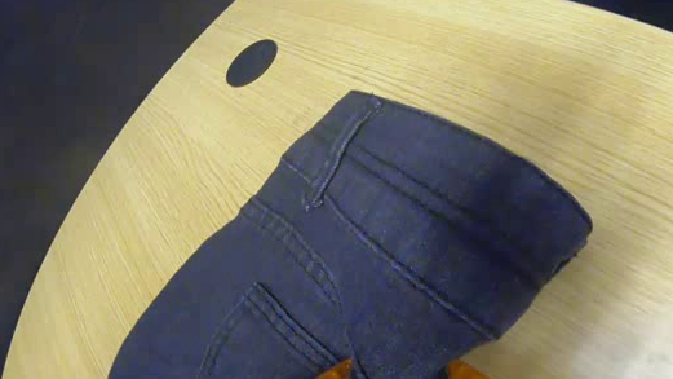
**Question:** Measure how much further back pixel (395,66) is relative to pixel (496,298). Use cm.
**Answer:** 12.0 centimeters farther.

**Question:** Measure how much further back pixel (273,49) is relative to pixel (665,44). Use cm.
**Answer:** 15.7 centimeters farther.

**Question:** Measure how much further back pixel (195,230) is relative to pixel (207,300). Use cm.
**Answer:** 6.0 centimeters farther.

**Question:** What's the camera's distance to the jeans at (386,256), in cm?
**Answer:** 17.0 centimeters from the camera.

